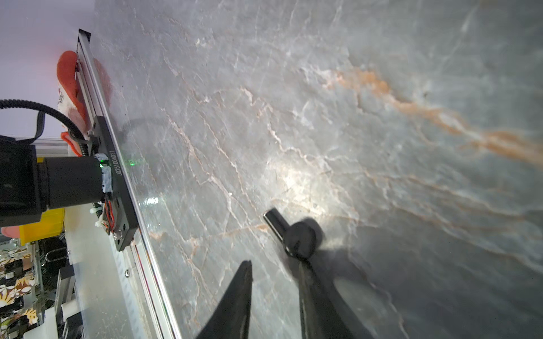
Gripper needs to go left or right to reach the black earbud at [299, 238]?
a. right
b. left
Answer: a
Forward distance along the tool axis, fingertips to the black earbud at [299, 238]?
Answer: 0.006 m
